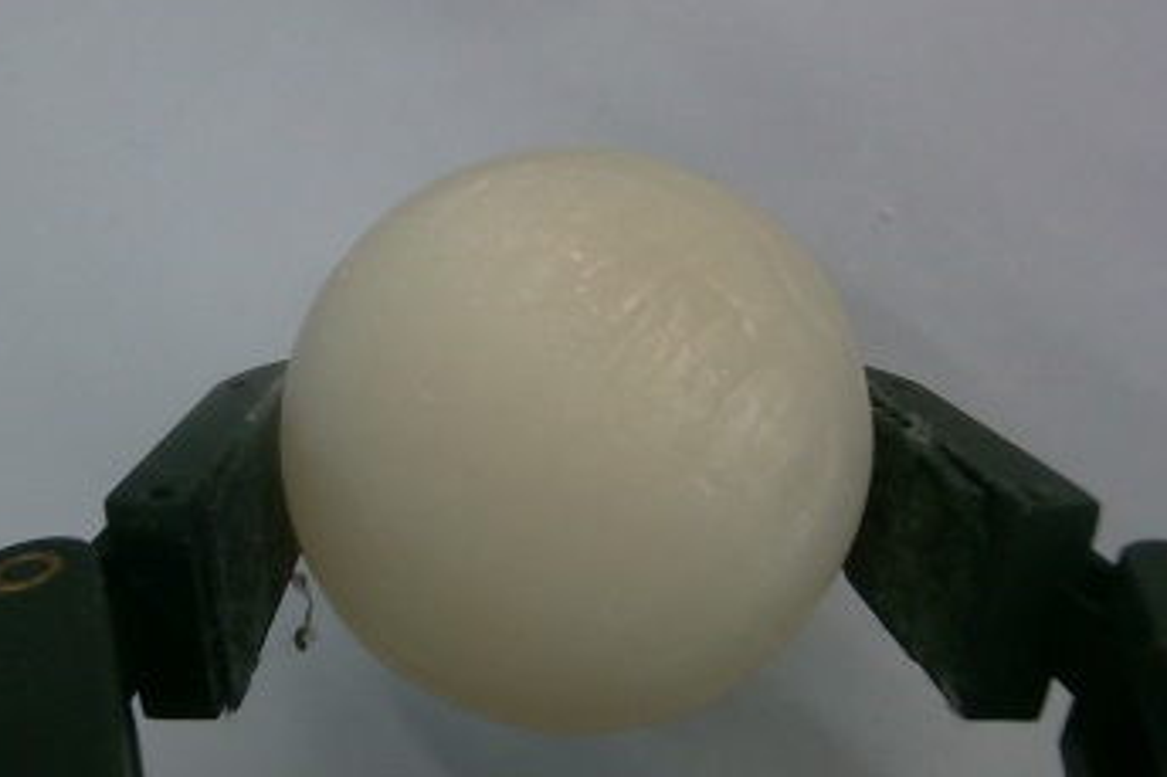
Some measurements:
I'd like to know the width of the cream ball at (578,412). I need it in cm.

I'd say 6.3cm.

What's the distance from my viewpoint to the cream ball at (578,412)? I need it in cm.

Roughly 7.0cm.

